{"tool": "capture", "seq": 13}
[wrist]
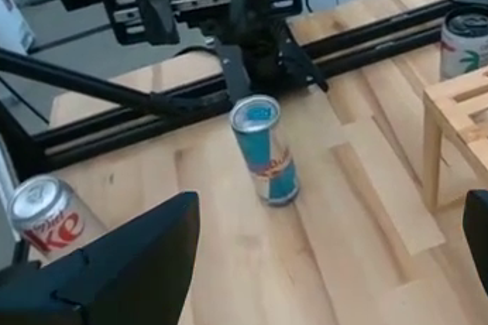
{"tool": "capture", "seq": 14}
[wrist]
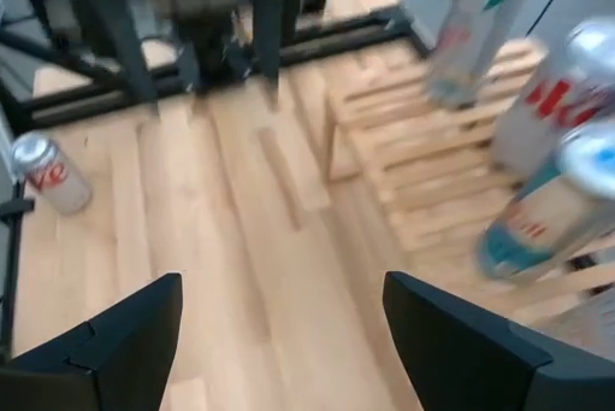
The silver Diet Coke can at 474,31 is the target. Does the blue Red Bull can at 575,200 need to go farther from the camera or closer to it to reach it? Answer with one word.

Farther.

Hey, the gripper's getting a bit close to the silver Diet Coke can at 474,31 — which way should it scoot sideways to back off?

Left.

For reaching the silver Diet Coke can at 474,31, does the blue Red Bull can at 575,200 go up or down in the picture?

Up.

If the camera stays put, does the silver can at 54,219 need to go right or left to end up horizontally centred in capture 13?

Right.

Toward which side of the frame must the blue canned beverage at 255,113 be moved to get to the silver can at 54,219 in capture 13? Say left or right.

Left.

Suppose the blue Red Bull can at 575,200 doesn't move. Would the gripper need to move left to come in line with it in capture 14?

No.

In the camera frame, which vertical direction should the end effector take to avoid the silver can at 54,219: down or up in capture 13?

Up.

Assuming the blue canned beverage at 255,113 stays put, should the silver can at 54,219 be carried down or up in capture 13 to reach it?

Up.

